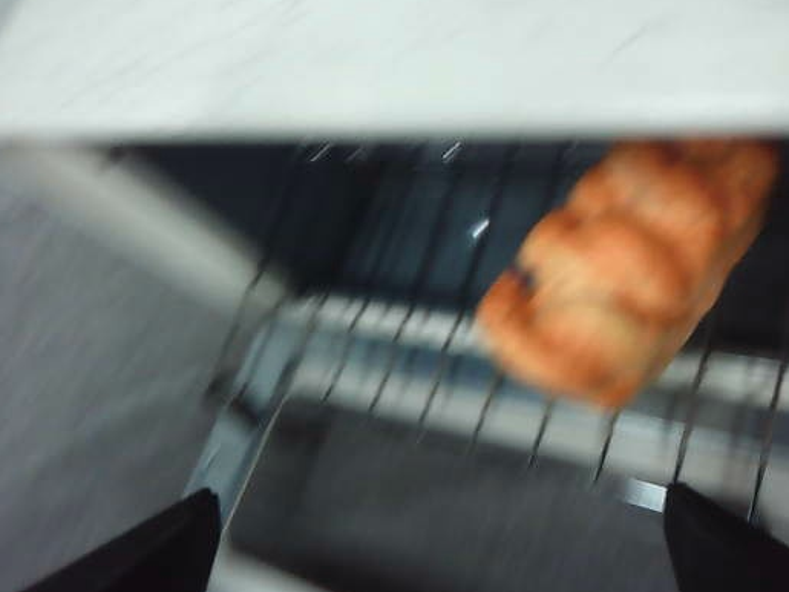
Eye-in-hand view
How far should you strafe to line up with the bread @ (x=615, y=279) in inches? Round it. Digits only. Count right as positive.
+2
As the gripper's camera sees it, which way, up or down, to aim at the bread @ (x=615, y=279)?
up
Estimate the distance from the camera to the bread @ (x=615, y=279). Answer in inches. Round it. Digits only.
8
